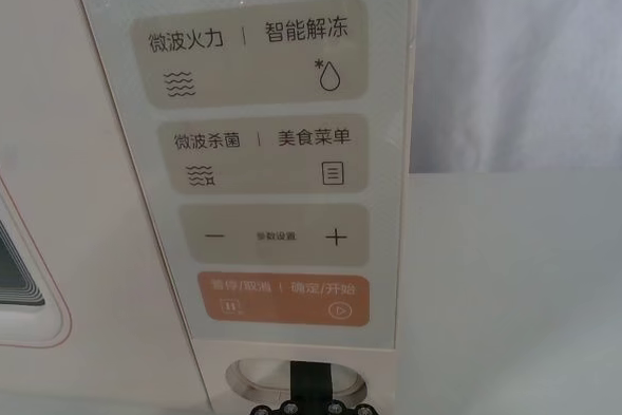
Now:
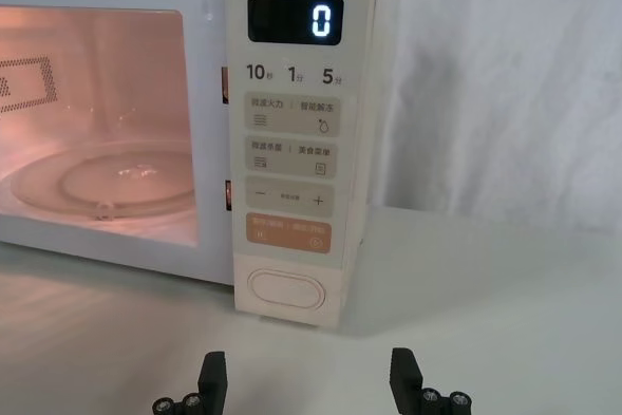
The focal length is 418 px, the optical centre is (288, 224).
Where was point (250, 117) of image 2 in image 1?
[157, 81]
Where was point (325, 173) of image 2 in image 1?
[345, 181]
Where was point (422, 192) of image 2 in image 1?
[445, 147]
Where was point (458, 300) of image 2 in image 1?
[558, 319]
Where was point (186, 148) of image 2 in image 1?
hidden
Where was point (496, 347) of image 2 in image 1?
out of view
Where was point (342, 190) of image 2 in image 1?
[386, 211]
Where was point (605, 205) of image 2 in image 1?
out of view
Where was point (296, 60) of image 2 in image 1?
out of view
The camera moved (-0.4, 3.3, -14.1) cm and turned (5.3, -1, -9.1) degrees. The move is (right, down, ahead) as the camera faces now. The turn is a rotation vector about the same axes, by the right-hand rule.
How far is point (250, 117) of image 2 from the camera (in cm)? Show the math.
In image 1: (157, 81)
Lens distortion: small
With the camera's turn undone = (157, 81) rotated by (-5.3, 1, 9.1) degrees = (189, 106)
Parallax in x = 189 − 250 = -61 px
Pixels from centre = 189 − 288 = -99 px
Depth = (focal length × move right − pixels from centre × move ahead) / parallax = (418 × (-0.4) − (-99) × (-14.1)) / (-61) = (-167.2 − 1395.9) / (-61) = -1563.1 / (-61) = 25.6 cm
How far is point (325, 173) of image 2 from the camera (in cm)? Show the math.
In image 1: (345, 181)
Lens distortion: small
With the camera's turn undone = (345, 181) rotated by (-5.3, 1, 9.1) degrees = (355, 230)
Parallax in y = 230 − 173 = 57 px
Pixels from centre = 230 − 224 = 6 px
Depth = (focal length × move down − pixels from centre × move ahead) / parallax = (418 × 3.3 − 6 × (-14.1)) / 57 = (1379.4 − (-84.6)) / 57 = 1464 / 57 = 25.7 cm
